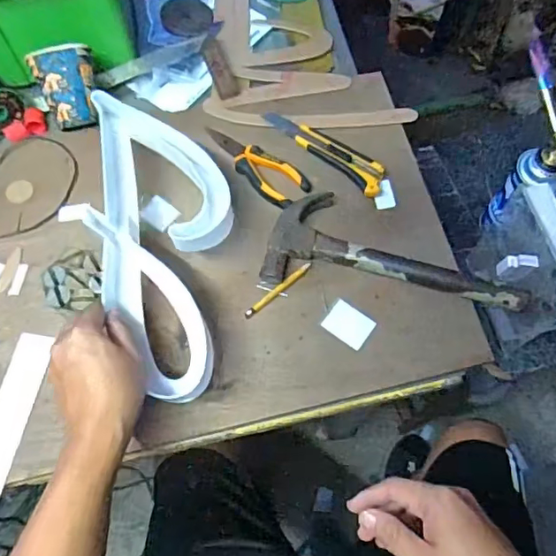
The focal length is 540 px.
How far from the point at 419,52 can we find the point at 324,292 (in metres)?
1.146

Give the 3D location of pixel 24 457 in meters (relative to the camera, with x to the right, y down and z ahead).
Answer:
(-0.260, 0.184, 0.557)

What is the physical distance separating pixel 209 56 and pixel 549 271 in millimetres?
518

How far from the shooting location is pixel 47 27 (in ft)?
2.218

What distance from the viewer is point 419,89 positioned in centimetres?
153.0

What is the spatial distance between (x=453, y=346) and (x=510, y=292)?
8.5 centimetres

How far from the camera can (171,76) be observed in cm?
74.3

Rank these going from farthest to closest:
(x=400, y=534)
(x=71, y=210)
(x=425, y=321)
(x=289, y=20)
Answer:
(x=289, y=20) > (x=71, y=210) > (x=425, y=321) > (x=400, y=534)

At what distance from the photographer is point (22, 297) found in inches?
24.49

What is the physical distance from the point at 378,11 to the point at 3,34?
1269 mm

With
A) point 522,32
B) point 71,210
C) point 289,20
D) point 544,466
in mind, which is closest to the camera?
point 71,210

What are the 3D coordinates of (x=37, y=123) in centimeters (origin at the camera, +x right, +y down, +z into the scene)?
(-31.6, -20.4, 71.5)

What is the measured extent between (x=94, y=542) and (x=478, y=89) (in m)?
1.511

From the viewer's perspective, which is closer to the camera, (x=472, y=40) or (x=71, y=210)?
(x=71, y=210)

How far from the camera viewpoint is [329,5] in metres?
0.797

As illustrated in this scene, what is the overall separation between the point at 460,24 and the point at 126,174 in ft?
4.002

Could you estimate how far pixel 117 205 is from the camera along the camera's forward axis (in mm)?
591

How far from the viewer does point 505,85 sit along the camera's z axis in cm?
150.8

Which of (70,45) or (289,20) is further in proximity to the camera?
(289,20)

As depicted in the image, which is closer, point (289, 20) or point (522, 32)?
point (289, 20)

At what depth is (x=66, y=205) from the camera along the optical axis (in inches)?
25.91

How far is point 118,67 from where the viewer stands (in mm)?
737

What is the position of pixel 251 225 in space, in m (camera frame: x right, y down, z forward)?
(-0.031, -0.063, 0.642)
